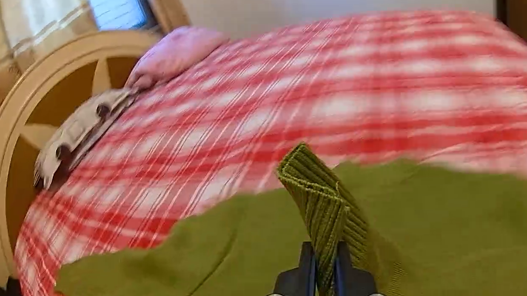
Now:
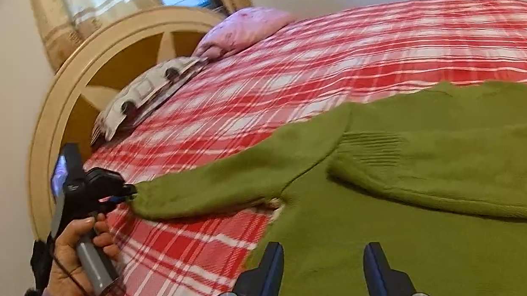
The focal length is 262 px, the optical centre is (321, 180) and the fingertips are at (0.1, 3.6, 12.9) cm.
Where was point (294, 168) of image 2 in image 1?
[183, 286]
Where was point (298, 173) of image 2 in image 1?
[185, 294]
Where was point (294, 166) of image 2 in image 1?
[184, 283]
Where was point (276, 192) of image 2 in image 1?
out of view
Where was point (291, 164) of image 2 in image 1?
[181, 279]
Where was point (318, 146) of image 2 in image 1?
[205, 258]
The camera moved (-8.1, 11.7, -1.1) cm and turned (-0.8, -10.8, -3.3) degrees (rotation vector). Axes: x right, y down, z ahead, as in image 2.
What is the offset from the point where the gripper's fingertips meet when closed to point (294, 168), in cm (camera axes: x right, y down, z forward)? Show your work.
In image 1: (183, 286)
Lens distortion: too large to triangulate
Depth ≈ 27.2 cm
Right of the camera = (x - centre x) × depth / focal length = (294 - 321) × 27.2 / 262 = -2.8 cm
Down from the camera = (y - centre y) × depth / focal length = (168 - 180) × 27.2 / 262 = -1.2 cm
Offset = (right, down, depth) - fingertips = (-2.8, -1.2, 27.2) - (0.1, 3.6, 12.9) = (-2.9, -4.8, 14.3) cm
Between the fingers? no
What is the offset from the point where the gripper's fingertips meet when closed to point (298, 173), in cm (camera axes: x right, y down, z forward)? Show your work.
In image 1: (185, 294)
Lens distortion: too large to triangulate
Depth ≈ 26.5 cm
Right of the camera = (x - centre x) × depth / focal length = (298 - 321) × 26.5 / 262 = -2.3 cm
Down from the camera = (y - centre y) × depth / focal length = (173 - 180) × 26.5 / 262 = -0.7 cm
Offset = (right, down, depth) - fingertips = (-2.3, -0.7, 26.5) - (0.1, 3.6, 12.9) = (-2.4, -4.3, 13.6) cm
Between the fingers? no
